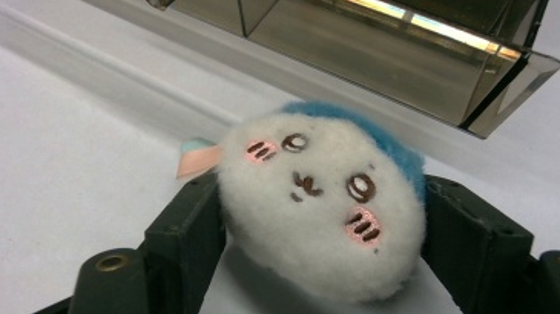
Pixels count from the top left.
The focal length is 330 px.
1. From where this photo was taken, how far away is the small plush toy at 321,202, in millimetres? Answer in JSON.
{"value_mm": 74}
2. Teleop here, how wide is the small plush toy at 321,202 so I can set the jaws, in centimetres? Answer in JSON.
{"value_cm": 5.4}
